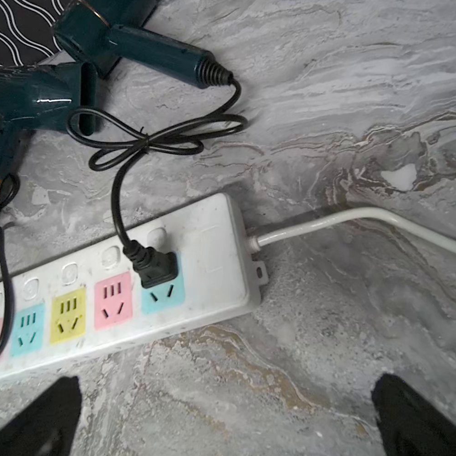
Quick one: lateral offset from the jaws to the power strip? Roughly is fine. Left 114 millimeters
to reach the black plug seen at (154, 264) do the jaws go right? No
What forward distance along the approach axis separates the fingertips from the power strip? Roughly is fine. 115 millimeters
Tell me how much farther the gripper must advance to line up with the black plug seen at (154, 264). Roughly is fine. 103 millimeters
